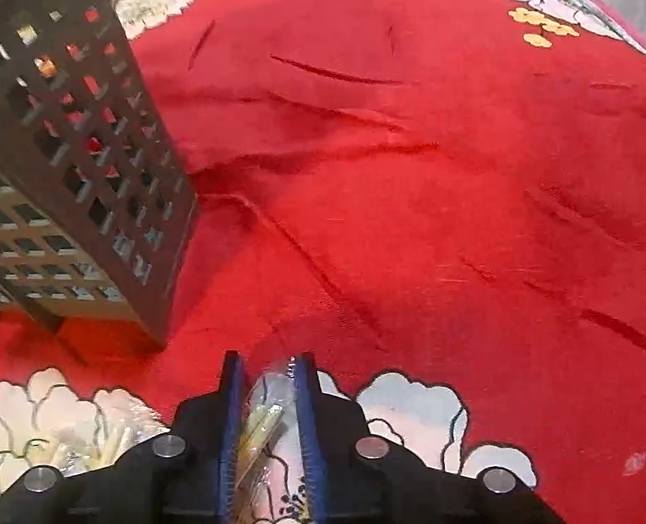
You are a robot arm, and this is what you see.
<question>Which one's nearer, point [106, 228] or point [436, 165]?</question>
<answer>I'd say point [106, 228].</answer>
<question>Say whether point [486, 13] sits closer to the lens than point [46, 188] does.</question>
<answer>No</answer>
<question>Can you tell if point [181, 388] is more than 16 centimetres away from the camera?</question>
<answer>No</answer>
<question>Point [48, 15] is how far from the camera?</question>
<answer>The camera is 7.6 centimetres from point [48, 15].</answer>
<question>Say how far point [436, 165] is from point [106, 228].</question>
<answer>Approximately 12.0 centimetres.</answer>
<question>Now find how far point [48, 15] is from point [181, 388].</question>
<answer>Best guess: 12.1 centimetres.</answer>
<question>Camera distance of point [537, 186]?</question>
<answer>Maybe 14.6 centimetres.</answer>
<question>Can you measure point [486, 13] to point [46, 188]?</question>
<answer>It's about 28.2 centimetres.</answer>
